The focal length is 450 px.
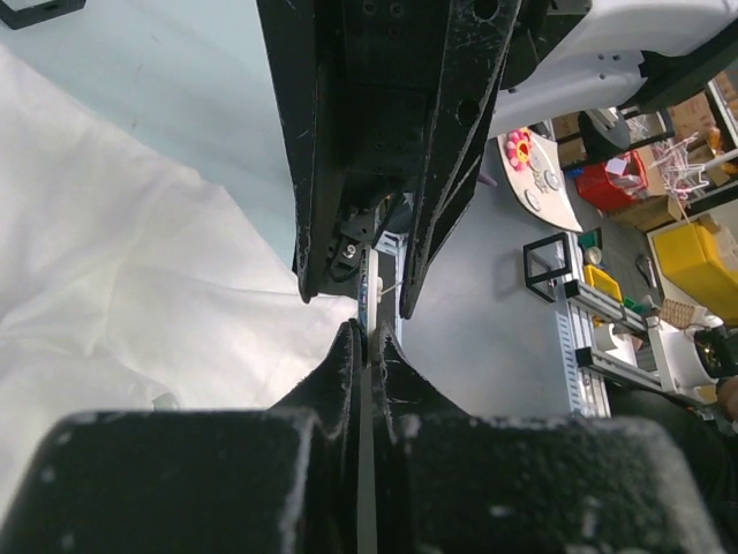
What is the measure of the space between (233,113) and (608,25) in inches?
13.05

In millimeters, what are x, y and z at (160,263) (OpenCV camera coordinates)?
(-161, -13, 341)

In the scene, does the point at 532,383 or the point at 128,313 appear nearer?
the point at 128,313

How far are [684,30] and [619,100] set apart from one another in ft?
0.283

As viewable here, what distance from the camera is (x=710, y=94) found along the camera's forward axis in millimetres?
3368

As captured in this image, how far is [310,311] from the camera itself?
1.312 feet

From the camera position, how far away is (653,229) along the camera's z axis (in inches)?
137.36

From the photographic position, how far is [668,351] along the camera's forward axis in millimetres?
841

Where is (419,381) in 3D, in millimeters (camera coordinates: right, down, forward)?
(10, 21, 96)

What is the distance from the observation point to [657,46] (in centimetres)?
36.6

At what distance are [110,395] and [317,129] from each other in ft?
0.725

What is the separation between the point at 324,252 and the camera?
0.615 feet

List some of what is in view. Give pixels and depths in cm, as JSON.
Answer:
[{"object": "brooch", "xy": [371, 289], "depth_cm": 14.3}, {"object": "shirt", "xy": [115, 289], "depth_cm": 31.6}]

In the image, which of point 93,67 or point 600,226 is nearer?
point 93,67

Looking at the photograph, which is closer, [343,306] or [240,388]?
[240,388]

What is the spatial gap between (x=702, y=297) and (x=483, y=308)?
4.039 metres

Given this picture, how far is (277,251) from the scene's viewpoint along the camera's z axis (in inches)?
16.49

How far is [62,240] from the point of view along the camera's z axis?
0.304 m
